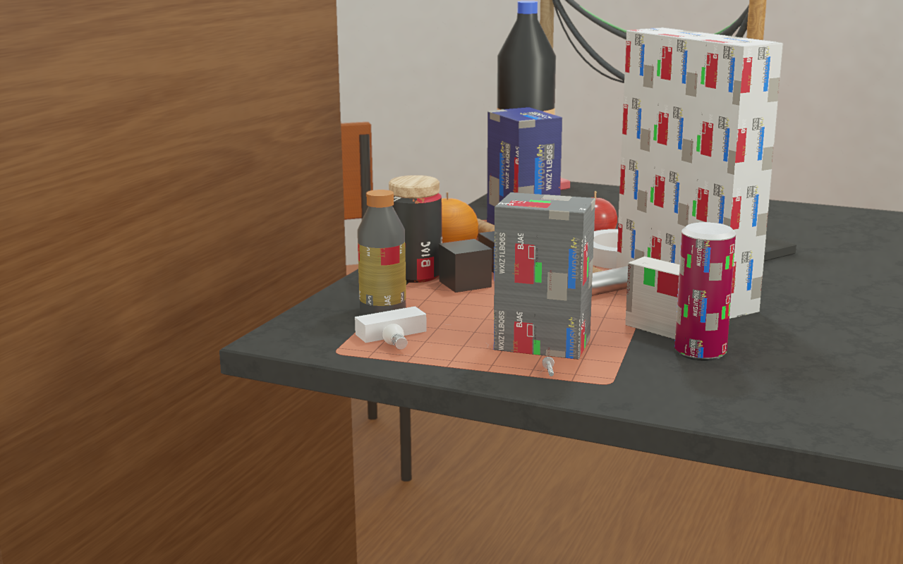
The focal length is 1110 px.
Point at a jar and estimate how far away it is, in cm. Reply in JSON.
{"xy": [419, 224], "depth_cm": 134.3}
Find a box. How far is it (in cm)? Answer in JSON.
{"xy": [543, 274], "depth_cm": 111.6}
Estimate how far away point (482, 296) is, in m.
1.322
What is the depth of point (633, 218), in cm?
135.2
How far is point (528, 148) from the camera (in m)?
1.516
